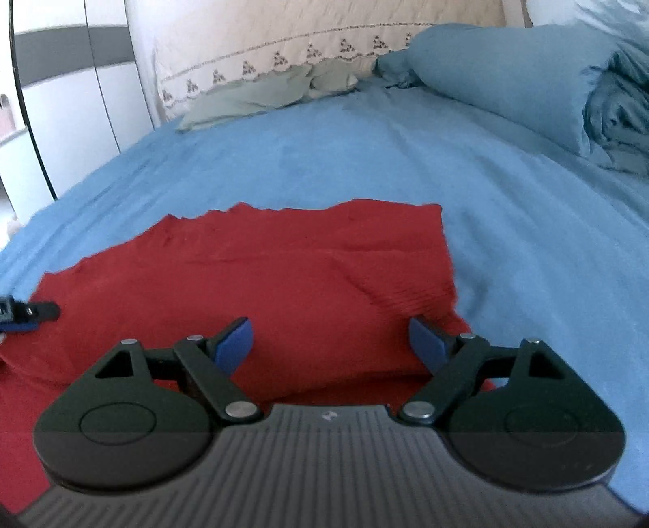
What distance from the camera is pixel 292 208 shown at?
234 mm

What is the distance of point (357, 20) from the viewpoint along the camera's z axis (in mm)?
1043

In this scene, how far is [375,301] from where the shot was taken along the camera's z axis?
13.5cm

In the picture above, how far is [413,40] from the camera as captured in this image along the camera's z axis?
2.487 feet

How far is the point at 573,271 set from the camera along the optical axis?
132mm

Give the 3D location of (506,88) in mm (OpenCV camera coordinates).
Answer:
(275, -259, 357)

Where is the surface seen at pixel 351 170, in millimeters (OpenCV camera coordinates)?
(22, -88, 303)

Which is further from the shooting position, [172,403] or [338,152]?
[338,152]

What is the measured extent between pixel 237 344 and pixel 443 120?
0.44m

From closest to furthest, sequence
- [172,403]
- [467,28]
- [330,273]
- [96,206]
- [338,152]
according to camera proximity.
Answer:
[172,403] → [330,273] → [338,152] → [96,206] → [467,28]

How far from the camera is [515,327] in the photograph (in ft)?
0.38

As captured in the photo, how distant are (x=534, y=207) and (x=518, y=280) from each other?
0.287 feet

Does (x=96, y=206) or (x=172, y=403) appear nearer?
(x=172, y=403)

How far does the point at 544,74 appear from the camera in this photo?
0.857ft

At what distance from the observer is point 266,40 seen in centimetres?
110.7

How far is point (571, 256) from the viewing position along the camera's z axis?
0.463ft

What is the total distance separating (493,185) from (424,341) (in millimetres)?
178

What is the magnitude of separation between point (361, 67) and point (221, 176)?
108.4cm

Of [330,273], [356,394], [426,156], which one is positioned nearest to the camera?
[356,394]

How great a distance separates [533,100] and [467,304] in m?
0.36

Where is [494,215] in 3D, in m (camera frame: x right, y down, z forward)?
(0.116, -0.029, 0.190)

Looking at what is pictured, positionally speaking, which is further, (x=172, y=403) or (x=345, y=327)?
(x=345, y=327)

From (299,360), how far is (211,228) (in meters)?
0.15
